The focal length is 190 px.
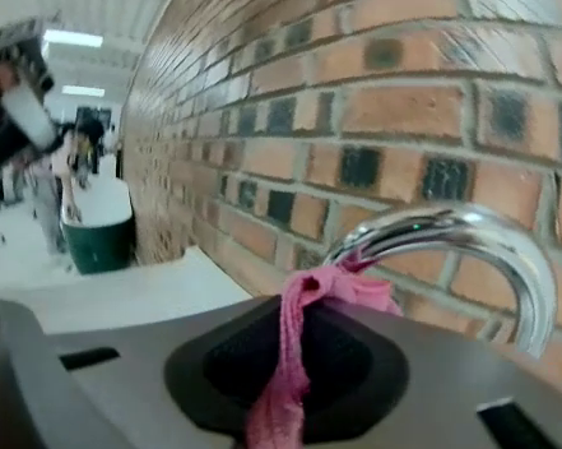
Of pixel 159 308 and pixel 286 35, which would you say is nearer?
pixel 286 35

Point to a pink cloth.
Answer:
(296, 365)

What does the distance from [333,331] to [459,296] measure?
0.457 feet

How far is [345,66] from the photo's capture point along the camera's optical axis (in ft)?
0.520

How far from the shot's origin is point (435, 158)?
126 mm

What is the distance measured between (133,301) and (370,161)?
0.447m

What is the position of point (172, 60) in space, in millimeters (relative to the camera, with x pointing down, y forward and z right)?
(-686, 591, -487)

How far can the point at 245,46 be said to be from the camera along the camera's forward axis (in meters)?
0.264

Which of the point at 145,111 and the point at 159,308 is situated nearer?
the point at 159,308

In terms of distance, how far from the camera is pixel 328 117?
186mm

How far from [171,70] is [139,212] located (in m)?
0.978

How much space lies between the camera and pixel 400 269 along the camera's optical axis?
161 mm

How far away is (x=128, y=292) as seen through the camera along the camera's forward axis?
0.321 metres

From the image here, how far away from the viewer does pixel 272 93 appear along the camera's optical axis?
0.236m

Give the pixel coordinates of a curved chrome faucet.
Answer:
(484,242)

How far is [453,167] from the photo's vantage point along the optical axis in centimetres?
11.7

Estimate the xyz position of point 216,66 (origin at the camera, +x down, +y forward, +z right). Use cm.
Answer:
(-35.0, 33.8, -15.4)

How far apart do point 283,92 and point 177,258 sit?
600 mm

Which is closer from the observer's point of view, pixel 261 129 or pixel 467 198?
pixel 467 198
